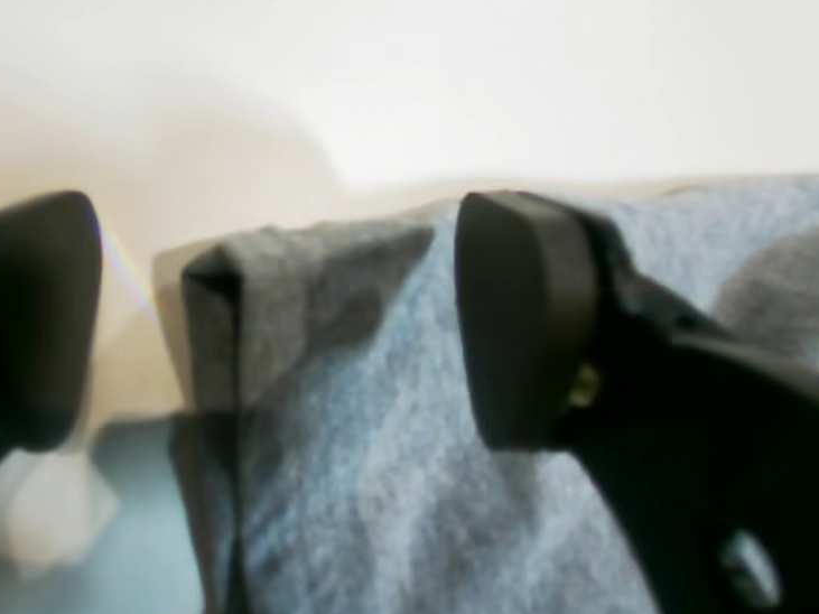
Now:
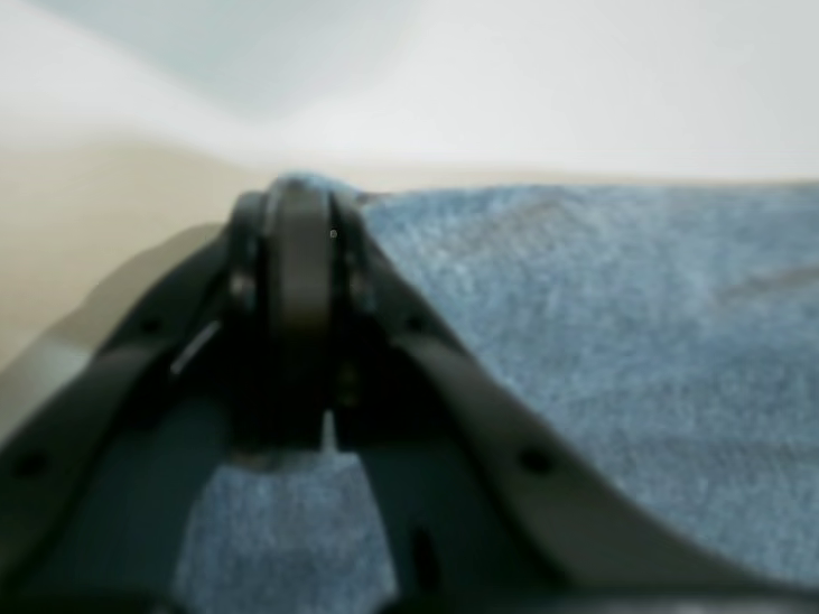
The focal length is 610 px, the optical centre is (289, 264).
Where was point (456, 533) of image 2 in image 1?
on the gripper
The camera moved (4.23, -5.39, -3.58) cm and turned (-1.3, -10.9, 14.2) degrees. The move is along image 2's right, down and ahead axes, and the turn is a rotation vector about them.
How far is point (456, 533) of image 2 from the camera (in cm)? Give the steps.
Match in image 1: it moves with the camera, so can't triangulate
Estimated depth ≈ 6.7 cm
